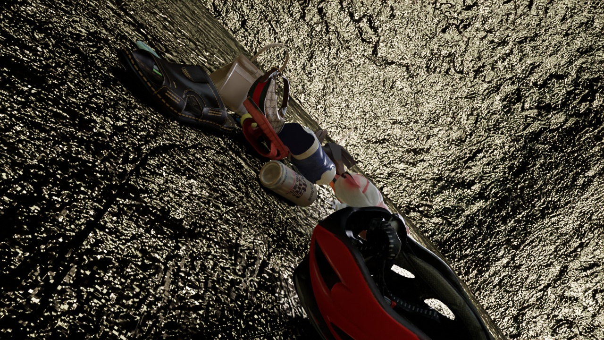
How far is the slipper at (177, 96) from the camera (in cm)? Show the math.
Edge pixels: (121, 50), (235, 129)
True span parallel to the image plane ~ 22.8 cm
Apparent span = sqrt((235 - 121)**2 + (129 - 50)**2) = 139 px
Focal length ~ 430 px
Depth = focal length * true span / apparent span = 430 * 22.8 / 139 = 70.5 cm
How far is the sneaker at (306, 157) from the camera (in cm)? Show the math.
Edge pixels: (286, 123), (327, 184)
True span parallel to the image plane ~ 18.4 cm
Apparent span = sqrt((327 - 286)**2 + (184 - 123)**2) = 73 px
Depth = focal length * true span / apparent span = 430 * 18.4 / 73 = 108.4 cm
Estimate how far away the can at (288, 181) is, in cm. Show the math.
Edge pixels: (261, 168), (316, 199)
True span parallel to the image plane ~ 12.2 cm
Apparent span = sqrt((316 - 261)**2 + (199 - 168)**2) = 63 px
Depth = focal length * true span / apparent span = 430 * 12.2 / 63 = 83.3 cm
